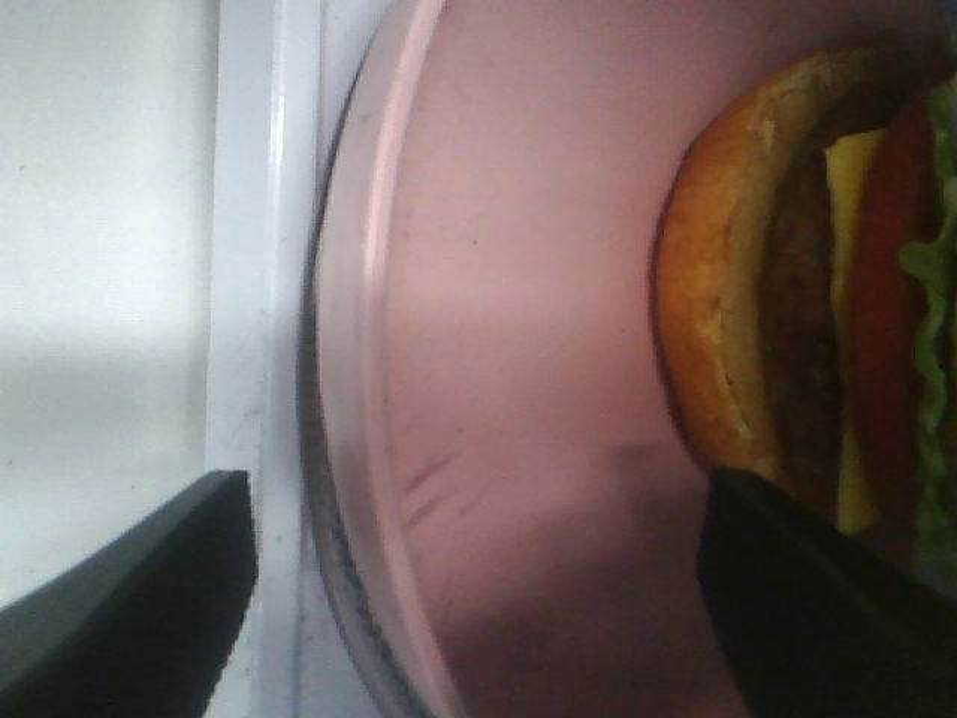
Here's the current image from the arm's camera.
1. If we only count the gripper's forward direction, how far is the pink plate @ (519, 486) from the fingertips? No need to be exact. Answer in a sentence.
For the fingertips to be even with the pink plate, the arm must advance 0.02 m.
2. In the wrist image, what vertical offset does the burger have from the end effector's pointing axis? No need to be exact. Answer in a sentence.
To line the gripper up with the burger in its own frame, it must move 0.04 m up.
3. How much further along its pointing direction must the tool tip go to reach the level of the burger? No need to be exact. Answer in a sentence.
Projected onto the approach axis, the distance from the fingertips to the burger comes to 0.05 m.
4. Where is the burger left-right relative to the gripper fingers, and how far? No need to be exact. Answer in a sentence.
The off-center distance of the burger from the gripper centerline is 0.06 m to the right.
